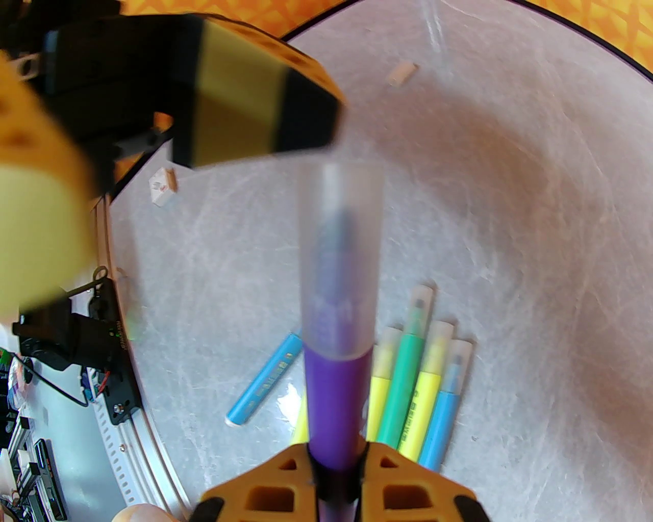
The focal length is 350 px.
Give me the depth of the cap @ [340, 254]. Round it. about 6 centimetres
How far is the purple marker @ [337, 402] from me, looking through this camera? Round it. about 7 centimetres
Is the point at [76, 328] further back in the scene than the point at [347, 388]? True or false? true
Determine whether the point at [247, 493] is positioned farther from the camera than the point at [439, 116]. True or false? false
How far is the point at [106, 399] from me, looking through this camera? Round it. about 33 centimetres
How far does the point at [572, 406] lie from the point of view of this shot? Round it. about 18 centimetres
Say the depth of the point at [328, 344]. Round it. about 6 centimetres
